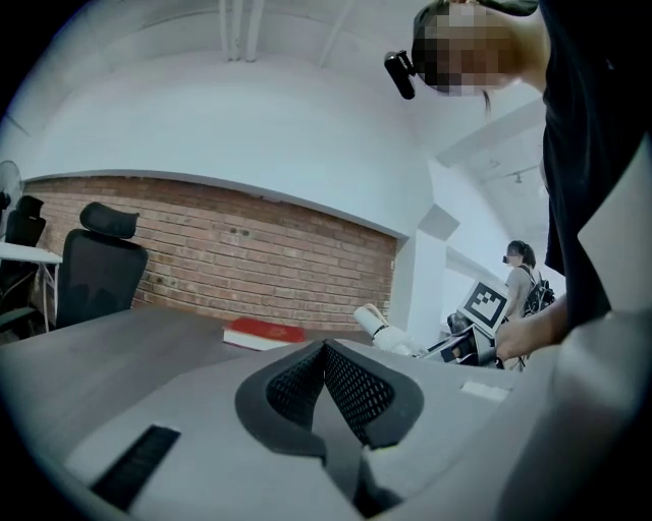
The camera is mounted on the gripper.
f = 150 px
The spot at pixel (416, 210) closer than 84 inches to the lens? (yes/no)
Yes

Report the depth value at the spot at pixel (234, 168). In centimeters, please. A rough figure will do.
70 centimeters

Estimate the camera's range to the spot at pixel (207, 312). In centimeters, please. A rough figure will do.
72 centimeters

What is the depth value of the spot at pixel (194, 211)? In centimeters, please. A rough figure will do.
73 centimeters

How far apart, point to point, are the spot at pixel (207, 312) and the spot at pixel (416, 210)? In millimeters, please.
1561 millimeters

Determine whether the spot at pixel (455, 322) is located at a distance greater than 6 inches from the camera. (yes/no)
Yes

